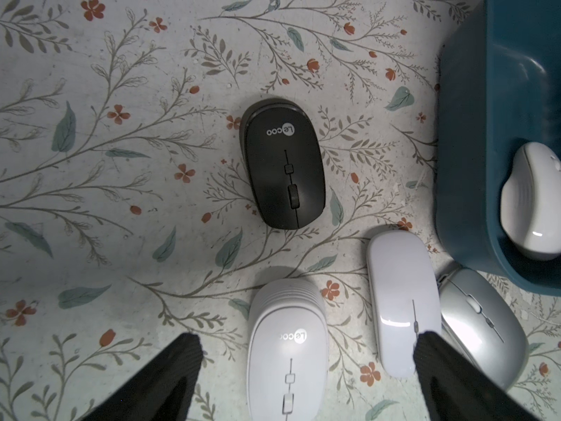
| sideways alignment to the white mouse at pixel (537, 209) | right 21cm |
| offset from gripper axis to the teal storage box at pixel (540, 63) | right 26cm, up 11cm |
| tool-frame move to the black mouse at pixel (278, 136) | left 2cm, up 6cm, forward 11cm |
